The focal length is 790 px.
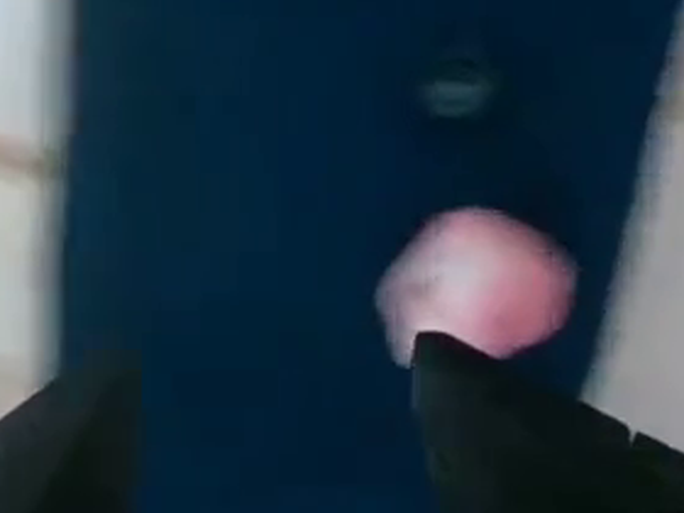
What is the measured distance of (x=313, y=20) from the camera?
14.9cm

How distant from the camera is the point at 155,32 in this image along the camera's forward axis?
0.483ft

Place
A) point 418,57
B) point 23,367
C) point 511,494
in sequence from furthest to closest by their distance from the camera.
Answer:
point 23,367
point 418,57
point 511,494

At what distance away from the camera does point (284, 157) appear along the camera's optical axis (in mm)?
157

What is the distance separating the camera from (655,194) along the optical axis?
172 mm

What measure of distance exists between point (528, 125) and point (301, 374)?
0.068m

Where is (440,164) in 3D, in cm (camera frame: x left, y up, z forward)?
(-1.9, 1.8, 16.0)

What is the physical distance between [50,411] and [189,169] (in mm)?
85

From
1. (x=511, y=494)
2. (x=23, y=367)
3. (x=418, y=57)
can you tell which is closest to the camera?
(x=511, y=494)

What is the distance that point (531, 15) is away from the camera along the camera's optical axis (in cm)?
15.5

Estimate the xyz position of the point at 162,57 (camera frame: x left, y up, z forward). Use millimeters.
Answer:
(35, 38, 149)

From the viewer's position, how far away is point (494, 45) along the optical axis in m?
0.155

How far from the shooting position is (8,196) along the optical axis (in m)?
0.164

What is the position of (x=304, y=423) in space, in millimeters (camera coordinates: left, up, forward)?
(9, -36, 175)

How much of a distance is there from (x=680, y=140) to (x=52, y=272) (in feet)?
0.431

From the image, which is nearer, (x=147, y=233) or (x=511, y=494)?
(x=511, y=494)

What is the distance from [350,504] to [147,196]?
3.29 inches

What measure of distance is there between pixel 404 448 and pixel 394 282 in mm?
40

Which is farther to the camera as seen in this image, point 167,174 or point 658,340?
point 658,340

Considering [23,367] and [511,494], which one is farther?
[23,367]

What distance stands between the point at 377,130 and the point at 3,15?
80 millimetres

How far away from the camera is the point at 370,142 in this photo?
6.18 inches

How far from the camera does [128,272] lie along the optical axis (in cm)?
16.2
